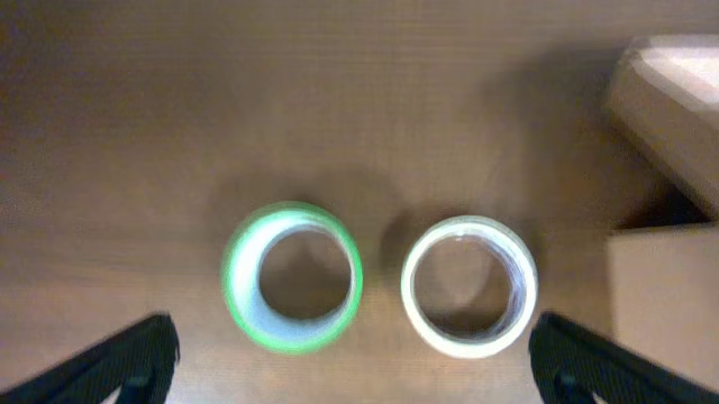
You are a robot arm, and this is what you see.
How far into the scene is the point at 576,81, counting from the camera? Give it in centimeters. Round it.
Close to 29 centimeters.

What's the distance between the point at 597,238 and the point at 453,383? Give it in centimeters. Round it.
That's roughly 15 centimeters.

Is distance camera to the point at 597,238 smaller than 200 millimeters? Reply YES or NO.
NO

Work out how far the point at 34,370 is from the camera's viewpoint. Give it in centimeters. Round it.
Somewhere near 28 centimeters.

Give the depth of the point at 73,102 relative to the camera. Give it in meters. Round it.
Around 0.31 meters.

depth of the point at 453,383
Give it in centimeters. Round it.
26 centimeters.

